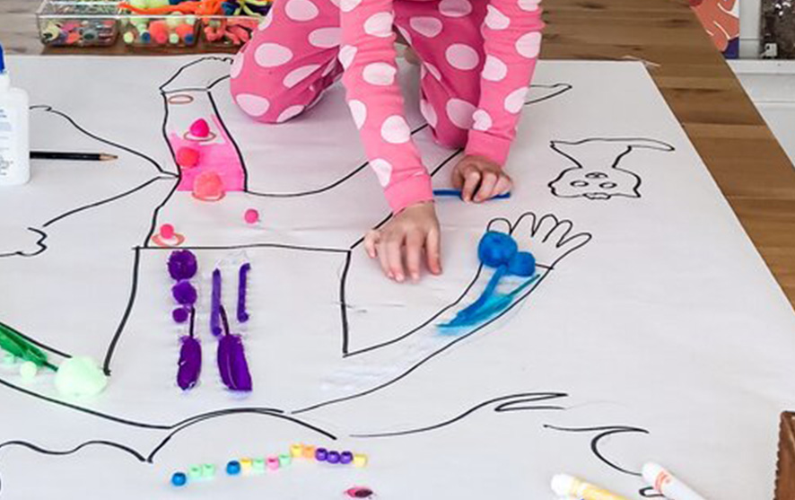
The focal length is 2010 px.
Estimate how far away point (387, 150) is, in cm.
183.8
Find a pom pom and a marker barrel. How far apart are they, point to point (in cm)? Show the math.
Pom pom: at (80, 377), depth: about 159.9 cm
Marker barrel: at (668, 484), depth: about 149.2 cm
Difference in the image plane: about 45.9 cm
Depth difference = 159.9 - 149.2 = 10.7 cm
Straight-line distance = sqrt(difference in the image plane^2 + depth difference^2) = sqrt(45.9^2 + 10.7^2) = 47.1 cm
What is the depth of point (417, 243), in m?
1.78
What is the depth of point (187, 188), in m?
1.95
